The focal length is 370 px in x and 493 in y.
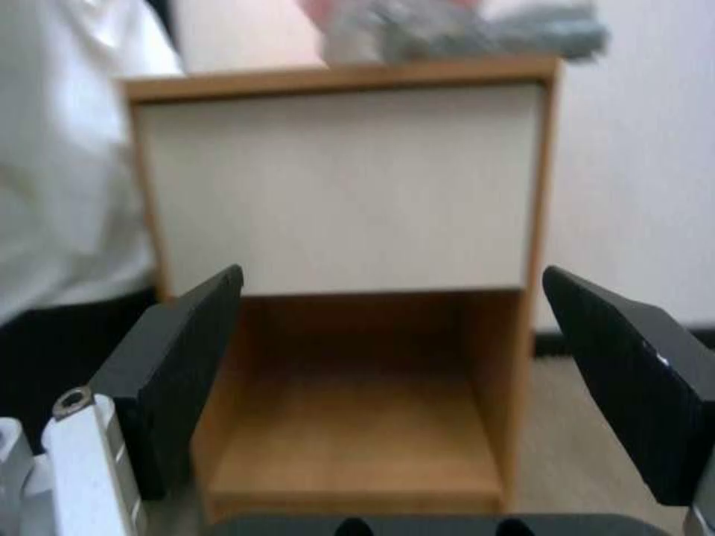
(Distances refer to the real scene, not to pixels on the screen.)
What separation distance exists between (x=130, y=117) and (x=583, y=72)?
0.666m

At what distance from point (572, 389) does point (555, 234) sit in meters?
0.227

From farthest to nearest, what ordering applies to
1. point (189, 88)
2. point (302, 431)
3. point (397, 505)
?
point (302, 431)
point (397, 505)
point (189, 88)

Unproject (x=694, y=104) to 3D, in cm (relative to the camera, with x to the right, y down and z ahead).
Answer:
(57.5, -20.9, 61.3)

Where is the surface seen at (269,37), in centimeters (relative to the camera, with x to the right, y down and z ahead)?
(-14.8, -29.1, 60.8)

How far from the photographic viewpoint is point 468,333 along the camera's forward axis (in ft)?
2.001

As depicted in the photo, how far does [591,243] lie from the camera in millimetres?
687

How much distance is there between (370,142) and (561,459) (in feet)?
1.672

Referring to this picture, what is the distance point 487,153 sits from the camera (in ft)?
1.077

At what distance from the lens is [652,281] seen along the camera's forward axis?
70.4 cm

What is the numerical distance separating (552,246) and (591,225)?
74 millimetres

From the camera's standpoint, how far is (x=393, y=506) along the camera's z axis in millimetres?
466

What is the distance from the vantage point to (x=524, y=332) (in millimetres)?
386

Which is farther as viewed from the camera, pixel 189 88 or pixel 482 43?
pixel 482 43

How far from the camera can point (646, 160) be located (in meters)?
0.640

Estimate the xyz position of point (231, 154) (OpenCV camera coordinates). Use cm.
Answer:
(-11.6, -7.8, 33.4)

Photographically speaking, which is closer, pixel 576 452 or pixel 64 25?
pixel 64 25

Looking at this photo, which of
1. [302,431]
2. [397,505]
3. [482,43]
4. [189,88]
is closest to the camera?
[189,88]

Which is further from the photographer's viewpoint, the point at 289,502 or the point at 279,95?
the point at 289,502

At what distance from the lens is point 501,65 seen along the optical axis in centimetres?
29.2

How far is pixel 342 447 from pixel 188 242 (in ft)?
0.992

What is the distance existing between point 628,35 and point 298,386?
2.294 feet

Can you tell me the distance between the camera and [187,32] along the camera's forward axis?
610 mm
